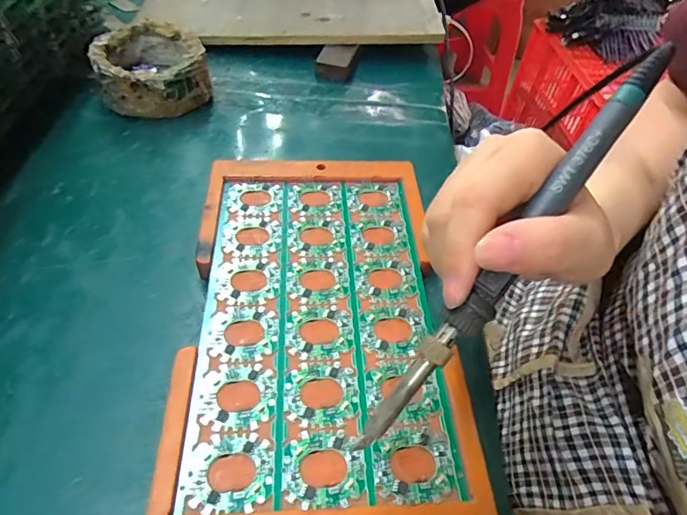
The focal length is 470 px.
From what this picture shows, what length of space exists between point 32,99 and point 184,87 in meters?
0.11

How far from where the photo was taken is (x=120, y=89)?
345 mm

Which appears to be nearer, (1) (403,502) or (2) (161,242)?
(1) (403,502)

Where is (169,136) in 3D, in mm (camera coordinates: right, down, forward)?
(-132, -92, 354)

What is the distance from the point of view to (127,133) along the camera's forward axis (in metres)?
0.36

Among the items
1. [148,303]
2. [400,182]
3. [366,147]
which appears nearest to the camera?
[148,303]

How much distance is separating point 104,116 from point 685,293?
0.40 meters

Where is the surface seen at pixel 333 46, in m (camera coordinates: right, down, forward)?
(-0.009, -0.199, 0.439)

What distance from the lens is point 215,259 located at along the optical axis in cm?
27.0

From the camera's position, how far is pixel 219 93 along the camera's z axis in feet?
1.32

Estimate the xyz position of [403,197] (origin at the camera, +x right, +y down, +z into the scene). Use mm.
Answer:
(41, -41, 317)

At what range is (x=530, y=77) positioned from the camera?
1.36 m

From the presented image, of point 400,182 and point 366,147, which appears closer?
point 400,182

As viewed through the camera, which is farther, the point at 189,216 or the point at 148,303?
the point at 189,216

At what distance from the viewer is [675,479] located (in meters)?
0.19

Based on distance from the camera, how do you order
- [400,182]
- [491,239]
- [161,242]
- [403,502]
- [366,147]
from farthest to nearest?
[366,147] > [400,182] > [161,242] > [403,502] > [491,239]

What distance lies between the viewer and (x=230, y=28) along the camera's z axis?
1.434ft

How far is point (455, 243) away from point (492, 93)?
1600 mm

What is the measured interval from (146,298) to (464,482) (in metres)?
0.19

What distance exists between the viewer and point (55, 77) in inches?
14.45

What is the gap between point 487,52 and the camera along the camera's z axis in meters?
1.49

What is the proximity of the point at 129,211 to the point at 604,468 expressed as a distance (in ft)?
1.07

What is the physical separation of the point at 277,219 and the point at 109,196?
119 millimetres
